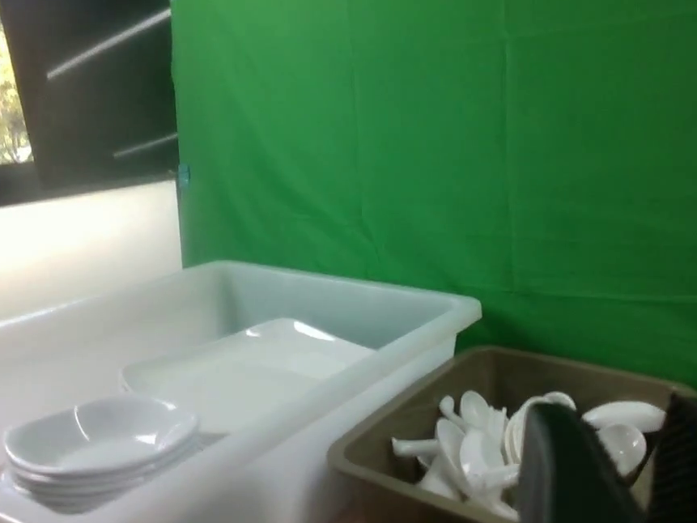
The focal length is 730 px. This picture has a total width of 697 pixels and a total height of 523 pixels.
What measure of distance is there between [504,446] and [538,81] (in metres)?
0.347

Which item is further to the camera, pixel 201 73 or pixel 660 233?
pixel 201 73

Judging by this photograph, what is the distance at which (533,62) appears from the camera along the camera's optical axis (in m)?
0.711

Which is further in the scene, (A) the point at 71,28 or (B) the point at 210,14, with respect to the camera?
(A) the point at 71,28

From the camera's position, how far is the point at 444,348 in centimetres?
73.5

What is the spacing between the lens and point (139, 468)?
1.605ft

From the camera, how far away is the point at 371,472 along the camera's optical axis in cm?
54.8

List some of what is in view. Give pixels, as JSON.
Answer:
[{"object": "olive tub", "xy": [377, 461]}]

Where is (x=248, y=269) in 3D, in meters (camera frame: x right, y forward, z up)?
(-0.130, 0.948, -0.010)

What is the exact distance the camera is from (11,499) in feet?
1.478

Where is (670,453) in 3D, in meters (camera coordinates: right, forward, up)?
(0.045, 0.102, -0.027)

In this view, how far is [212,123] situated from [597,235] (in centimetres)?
53.0

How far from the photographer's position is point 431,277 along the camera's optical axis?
82.9cm

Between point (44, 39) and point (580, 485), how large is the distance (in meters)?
2.190

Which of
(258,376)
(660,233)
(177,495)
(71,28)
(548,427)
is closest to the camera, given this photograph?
(548,427)

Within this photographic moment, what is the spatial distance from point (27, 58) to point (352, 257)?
1.515 m

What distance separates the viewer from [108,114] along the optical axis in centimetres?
208.7

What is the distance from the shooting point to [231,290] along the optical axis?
968 mm
